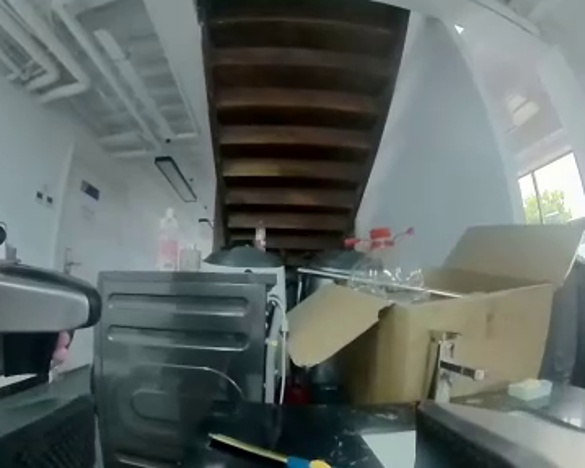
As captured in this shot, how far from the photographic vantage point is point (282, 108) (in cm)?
175.0

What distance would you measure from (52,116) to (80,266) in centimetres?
134.2

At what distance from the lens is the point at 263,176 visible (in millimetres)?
2069

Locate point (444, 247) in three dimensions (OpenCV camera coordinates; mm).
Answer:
(866, 48, 1352)

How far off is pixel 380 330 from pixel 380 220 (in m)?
1.679

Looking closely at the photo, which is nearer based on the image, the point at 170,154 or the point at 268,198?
the point at 268,198

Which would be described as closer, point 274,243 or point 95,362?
point 95,362

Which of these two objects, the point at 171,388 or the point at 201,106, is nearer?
the point at 171,388

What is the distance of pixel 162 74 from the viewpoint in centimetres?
177.4

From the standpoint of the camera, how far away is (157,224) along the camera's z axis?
336.3 cm

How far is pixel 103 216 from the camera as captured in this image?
213.9 centimetres

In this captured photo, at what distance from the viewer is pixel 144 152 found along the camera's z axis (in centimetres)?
239.8

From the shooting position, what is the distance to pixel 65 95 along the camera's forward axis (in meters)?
1.294

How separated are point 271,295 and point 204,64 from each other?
1.565 m

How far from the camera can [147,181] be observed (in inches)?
121.71

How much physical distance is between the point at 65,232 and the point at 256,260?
1.708 meters

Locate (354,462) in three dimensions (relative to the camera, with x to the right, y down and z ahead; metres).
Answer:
(0.104, 0.311, 0.259)
